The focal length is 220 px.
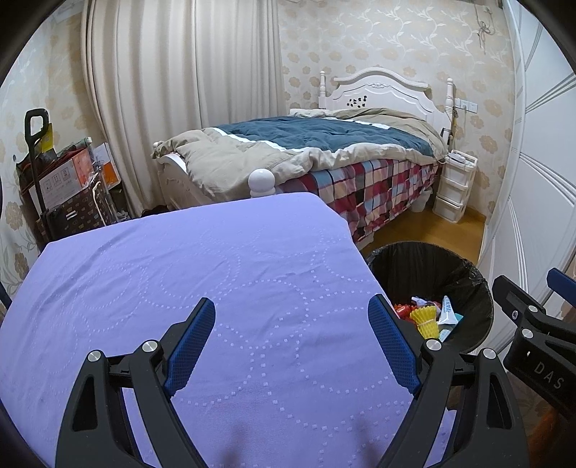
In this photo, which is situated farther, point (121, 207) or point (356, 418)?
point (121, 207)

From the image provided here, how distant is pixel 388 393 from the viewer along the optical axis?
0.450ft

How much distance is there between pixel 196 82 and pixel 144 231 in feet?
6.072

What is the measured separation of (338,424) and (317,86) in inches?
115.10

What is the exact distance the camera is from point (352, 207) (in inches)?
31.16

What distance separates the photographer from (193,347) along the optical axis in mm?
82

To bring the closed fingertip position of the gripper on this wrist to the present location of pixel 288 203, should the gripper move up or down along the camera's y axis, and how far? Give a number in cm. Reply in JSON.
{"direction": "up", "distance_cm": 10.7}

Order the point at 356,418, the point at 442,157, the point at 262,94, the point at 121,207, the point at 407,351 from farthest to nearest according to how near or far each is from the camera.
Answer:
the point at 262,94, the point at 121,207, the point at 442,157, the point at 356,418, the point at 407,351

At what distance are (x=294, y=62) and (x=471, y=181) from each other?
2.348 m

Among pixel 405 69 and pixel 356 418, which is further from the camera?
pixel 405 69

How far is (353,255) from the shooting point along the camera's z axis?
284 millimetres

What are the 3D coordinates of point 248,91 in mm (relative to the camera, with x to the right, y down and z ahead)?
(-443, -1565, 1885)

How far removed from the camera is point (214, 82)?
1.592 metres

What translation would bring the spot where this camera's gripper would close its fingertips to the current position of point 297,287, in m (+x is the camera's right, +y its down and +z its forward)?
(0.008, 0.016, 0.116)

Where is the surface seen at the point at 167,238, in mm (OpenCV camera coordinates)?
(-214, -5, 342)

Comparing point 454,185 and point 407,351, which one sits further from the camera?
point 454,185

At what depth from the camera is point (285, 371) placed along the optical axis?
6.53 inches

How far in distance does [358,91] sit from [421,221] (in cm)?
153.4

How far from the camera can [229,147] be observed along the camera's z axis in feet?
2.429

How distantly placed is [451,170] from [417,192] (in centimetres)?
50.6

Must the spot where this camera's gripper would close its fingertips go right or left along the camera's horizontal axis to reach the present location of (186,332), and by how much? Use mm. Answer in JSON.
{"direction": "left", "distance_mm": 45}

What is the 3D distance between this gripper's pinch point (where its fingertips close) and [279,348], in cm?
8.4

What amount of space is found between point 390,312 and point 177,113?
2.130m

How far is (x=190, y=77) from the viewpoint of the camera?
140.2 centimetres

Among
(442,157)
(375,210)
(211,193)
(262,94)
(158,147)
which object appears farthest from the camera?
(262,94)

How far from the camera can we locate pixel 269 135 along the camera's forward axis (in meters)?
0.942

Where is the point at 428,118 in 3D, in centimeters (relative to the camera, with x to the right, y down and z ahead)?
(125.9, -112.7, 150.1)
